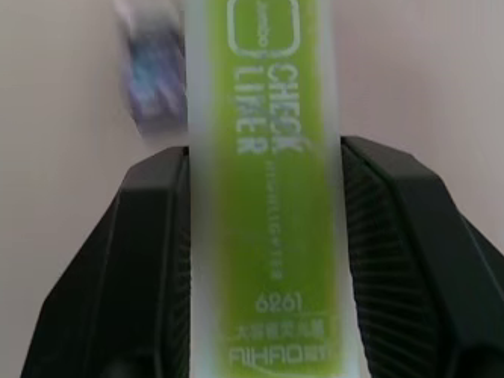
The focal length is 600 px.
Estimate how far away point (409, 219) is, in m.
0.068
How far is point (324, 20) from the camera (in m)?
0.095
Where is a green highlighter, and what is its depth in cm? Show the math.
Position in the image: (261, 91)
Edges: (189, 104), (335, 96)
Size in the image = sqrt((335 - 189)^2 + (104 - 96)^2) = 146 px
Real size ≈ 2.2 cm
Depth = focal length * real size / size in the image = 600 * 2.2 / 146 = 9.0 cm
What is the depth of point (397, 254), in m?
0.067
